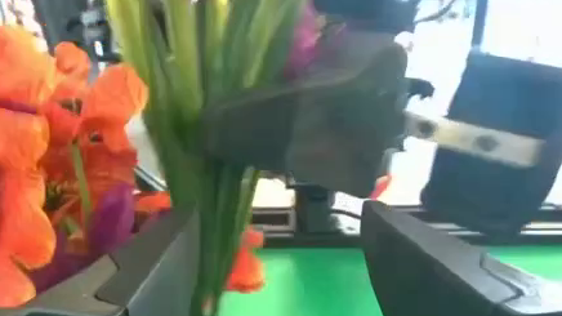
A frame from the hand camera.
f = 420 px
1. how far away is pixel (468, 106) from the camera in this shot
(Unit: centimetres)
15.2
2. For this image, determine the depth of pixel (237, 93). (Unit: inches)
4.6
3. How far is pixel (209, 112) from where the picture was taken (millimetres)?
111
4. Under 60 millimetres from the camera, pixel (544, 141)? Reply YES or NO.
NO
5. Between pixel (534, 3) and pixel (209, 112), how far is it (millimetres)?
4323
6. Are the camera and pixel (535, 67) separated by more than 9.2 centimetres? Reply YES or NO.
YES
